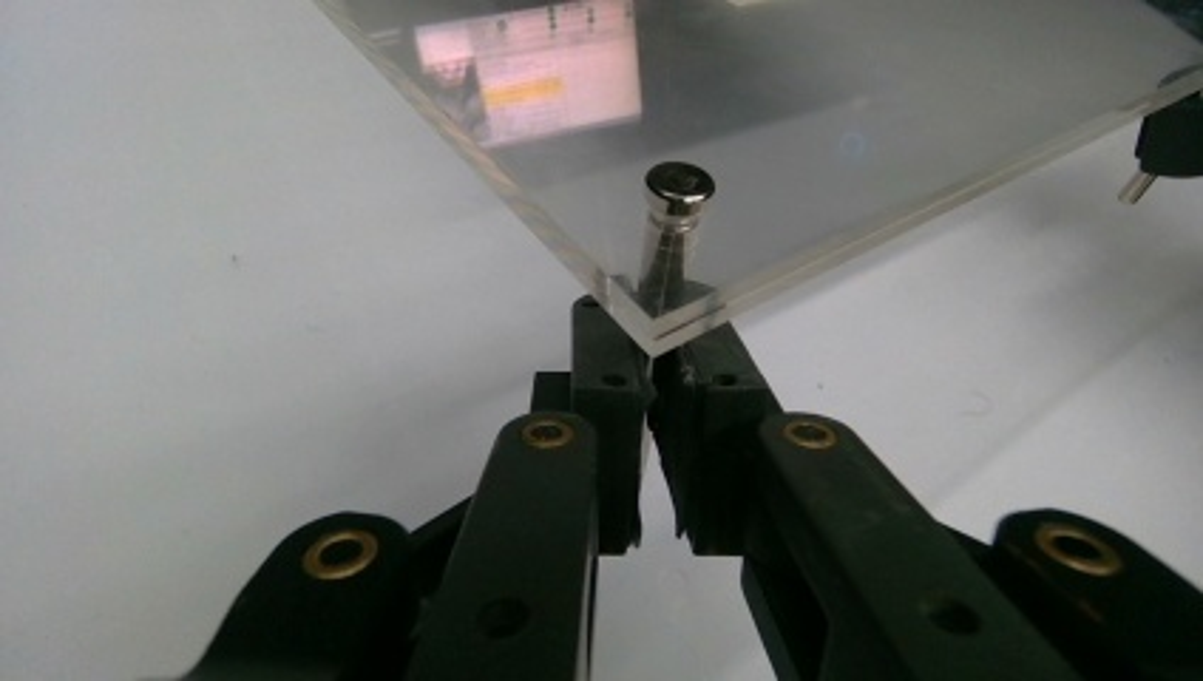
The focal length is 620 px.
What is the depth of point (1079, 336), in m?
0.224
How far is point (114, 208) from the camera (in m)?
0.156
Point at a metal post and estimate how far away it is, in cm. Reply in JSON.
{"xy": [668, 236], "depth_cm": 9.2}
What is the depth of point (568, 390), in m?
0.091
